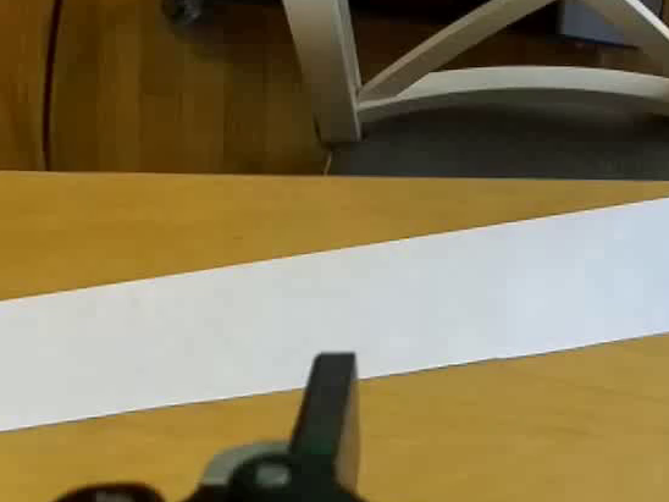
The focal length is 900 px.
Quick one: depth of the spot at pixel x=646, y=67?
The spot at pixel x=646, y=67 sits about 115 centimeters away.
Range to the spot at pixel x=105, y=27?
Roughly 125 centimeters from the viewpoint.
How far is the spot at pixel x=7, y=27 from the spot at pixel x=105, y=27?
Just about 13 centimeters.
